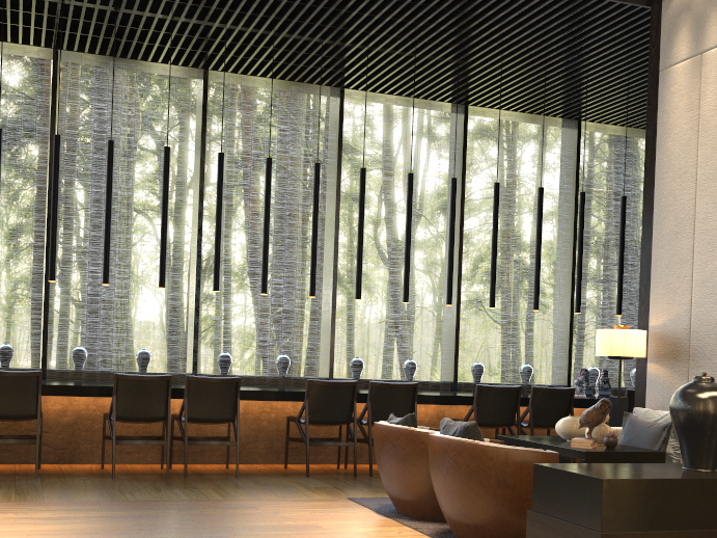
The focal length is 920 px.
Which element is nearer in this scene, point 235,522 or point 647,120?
point 235,522

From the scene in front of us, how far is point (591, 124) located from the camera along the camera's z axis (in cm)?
1138

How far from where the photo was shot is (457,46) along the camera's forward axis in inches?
353

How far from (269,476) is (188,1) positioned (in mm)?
4026

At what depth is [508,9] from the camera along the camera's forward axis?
25.9ft

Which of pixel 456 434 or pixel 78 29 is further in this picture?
pixel 78 29

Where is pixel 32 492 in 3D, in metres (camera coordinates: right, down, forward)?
(-2.25, 1.54, 6.14)

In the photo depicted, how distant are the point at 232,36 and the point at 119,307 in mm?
14236

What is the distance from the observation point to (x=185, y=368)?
9416mm

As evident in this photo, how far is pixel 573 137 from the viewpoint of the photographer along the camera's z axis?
1132 cm

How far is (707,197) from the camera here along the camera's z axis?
6952 mm

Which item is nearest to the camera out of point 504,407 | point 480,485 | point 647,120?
point 480,485

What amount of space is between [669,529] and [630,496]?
0.88 ft

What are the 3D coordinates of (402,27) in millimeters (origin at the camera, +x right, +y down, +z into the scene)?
(375, -2102, 8356)

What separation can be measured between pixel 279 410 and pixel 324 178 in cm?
287

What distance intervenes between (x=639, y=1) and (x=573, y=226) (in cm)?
380

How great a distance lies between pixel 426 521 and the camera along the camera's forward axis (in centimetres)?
569

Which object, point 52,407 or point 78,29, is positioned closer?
point 52,407

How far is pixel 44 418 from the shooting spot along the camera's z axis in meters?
7.69

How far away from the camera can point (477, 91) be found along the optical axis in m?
10.3

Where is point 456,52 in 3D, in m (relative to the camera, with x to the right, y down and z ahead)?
(0.91, -2.02, 8.97)

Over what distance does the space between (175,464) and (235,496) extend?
6.07 feet

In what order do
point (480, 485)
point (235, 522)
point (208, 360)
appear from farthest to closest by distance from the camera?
1. point (208, 360)
2. point (235, 522)
3. point (480, 485)
